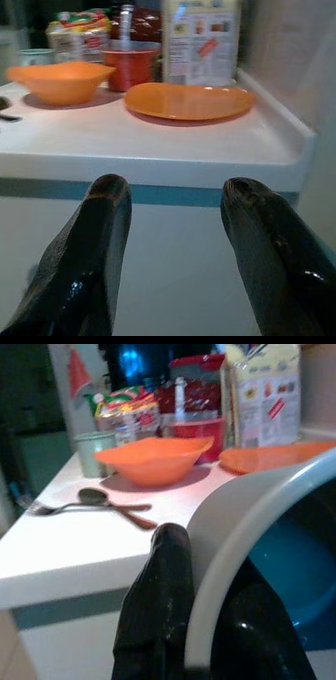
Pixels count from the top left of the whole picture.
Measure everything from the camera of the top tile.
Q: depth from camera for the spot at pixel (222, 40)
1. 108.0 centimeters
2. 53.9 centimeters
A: 2. 53.9 centimeters
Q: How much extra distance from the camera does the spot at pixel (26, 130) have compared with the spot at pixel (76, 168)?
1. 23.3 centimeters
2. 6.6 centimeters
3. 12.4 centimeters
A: 2. 6.6 centimeters
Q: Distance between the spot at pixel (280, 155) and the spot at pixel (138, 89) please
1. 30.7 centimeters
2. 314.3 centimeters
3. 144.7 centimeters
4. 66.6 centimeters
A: 1. 30.7 centimeters
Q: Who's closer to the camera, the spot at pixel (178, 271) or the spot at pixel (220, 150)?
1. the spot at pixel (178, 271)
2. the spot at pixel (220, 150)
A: 2. the spot at pixel (220, 150)
